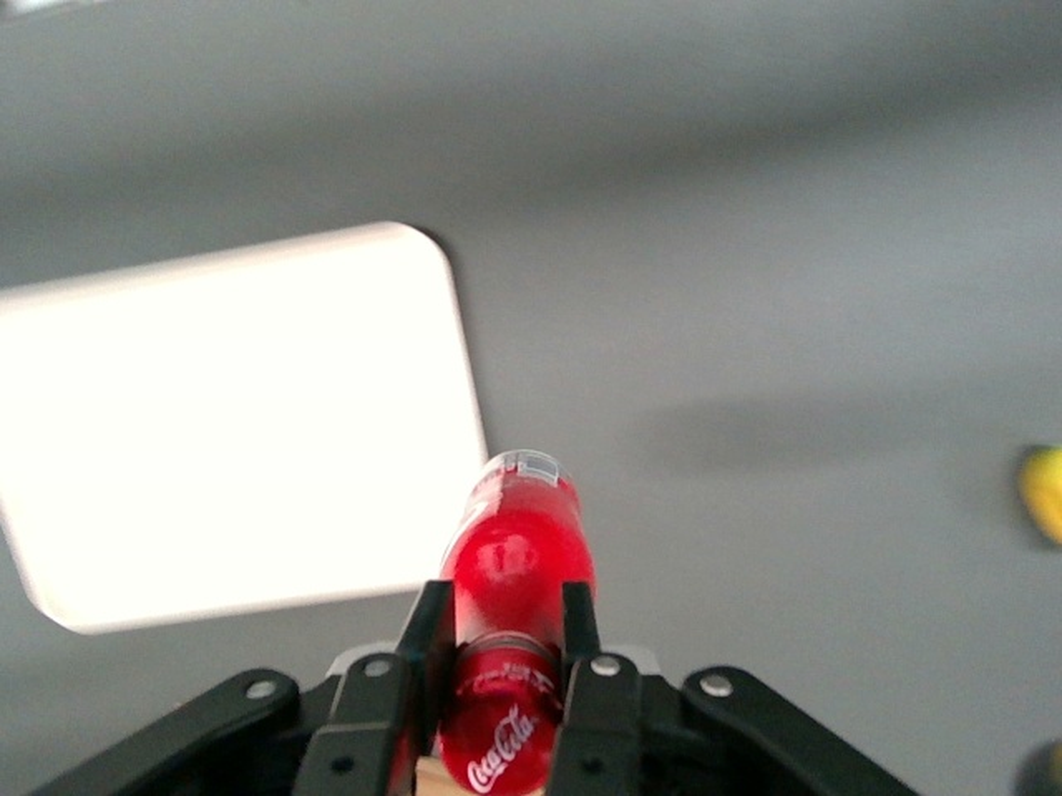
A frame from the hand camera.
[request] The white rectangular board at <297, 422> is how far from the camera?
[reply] Looks like 47.0 centimeters.
